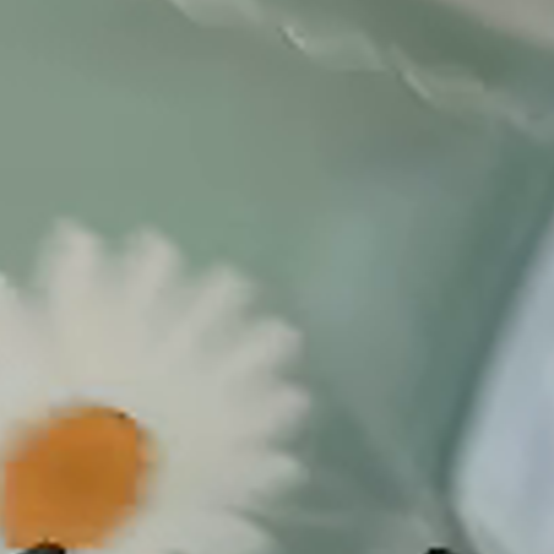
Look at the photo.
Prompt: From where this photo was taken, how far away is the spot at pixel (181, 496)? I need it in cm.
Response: 30.7 centimeters.

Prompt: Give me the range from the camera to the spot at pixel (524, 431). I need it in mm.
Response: 359 millimeters.

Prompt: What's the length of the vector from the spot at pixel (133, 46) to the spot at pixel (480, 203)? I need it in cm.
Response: 10.1 centimeters.

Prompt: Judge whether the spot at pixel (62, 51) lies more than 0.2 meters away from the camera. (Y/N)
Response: Y.

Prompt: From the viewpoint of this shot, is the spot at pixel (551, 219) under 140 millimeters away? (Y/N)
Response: N.

